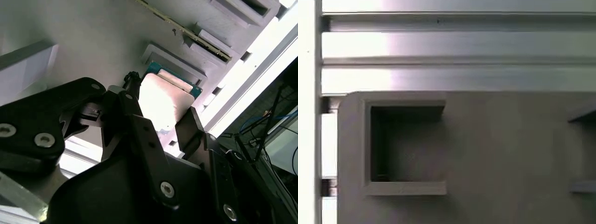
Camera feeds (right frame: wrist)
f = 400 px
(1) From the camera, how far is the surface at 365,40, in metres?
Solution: 0.200
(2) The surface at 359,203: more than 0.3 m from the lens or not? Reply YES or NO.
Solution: NO.
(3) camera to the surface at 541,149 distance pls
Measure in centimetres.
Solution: 18.9
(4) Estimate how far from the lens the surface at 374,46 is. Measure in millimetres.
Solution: 200
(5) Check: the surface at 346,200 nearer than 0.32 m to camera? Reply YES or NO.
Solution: YES.
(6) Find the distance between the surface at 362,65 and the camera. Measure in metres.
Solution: 0.197
